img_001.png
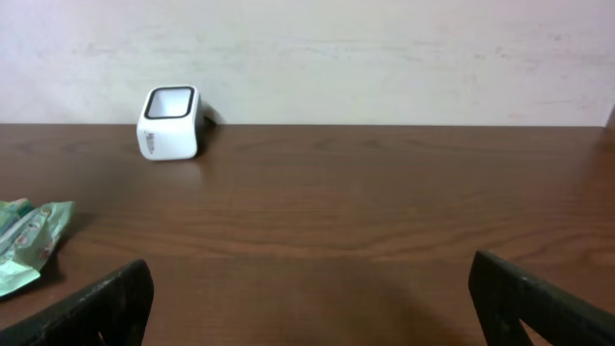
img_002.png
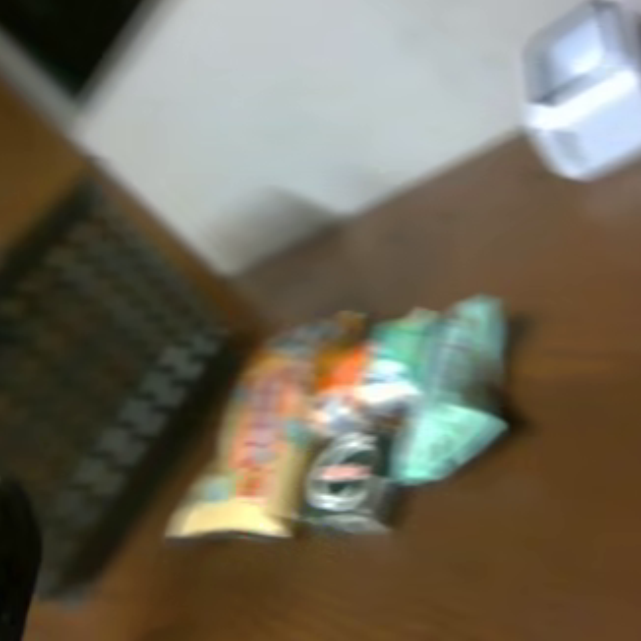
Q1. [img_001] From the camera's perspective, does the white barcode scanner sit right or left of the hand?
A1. left

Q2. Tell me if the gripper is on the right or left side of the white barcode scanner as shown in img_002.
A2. left

